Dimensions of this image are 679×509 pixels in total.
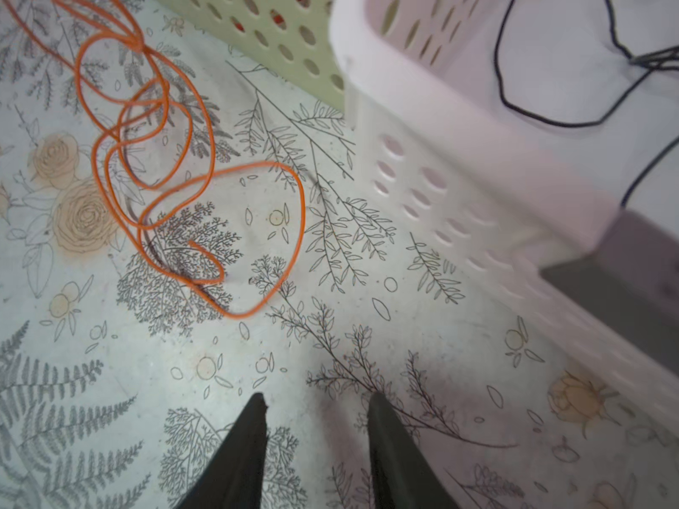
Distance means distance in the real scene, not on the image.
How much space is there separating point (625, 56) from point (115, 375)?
285 millimetres

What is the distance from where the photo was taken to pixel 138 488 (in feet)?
0.384

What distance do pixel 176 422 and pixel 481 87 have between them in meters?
0.207

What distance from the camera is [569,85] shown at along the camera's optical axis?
148 millimetres

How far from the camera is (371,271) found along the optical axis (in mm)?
134

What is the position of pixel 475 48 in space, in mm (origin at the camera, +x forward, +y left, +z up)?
(151, -69, 100)

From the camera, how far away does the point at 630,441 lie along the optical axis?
0.123 m

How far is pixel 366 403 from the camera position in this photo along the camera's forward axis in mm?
124

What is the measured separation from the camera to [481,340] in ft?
0.424

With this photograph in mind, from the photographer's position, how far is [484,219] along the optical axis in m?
0.080

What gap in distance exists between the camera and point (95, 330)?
12.8 centimetres

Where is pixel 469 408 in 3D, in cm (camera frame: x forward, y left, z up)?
(12.4, -5.3, -5.9)

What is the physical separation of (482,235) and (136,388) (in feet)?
0.501

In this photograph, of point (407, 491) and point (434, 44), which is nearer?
point (407, 491)

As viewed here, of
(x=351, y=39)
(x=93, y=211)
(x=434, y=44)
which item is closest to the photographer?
(x=351, y=39)

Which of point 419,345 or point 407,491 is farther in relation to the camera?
point 419,345

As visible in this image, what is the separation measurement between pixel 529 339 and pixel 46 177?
0.252m

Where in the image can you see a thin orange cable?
(298, 211)
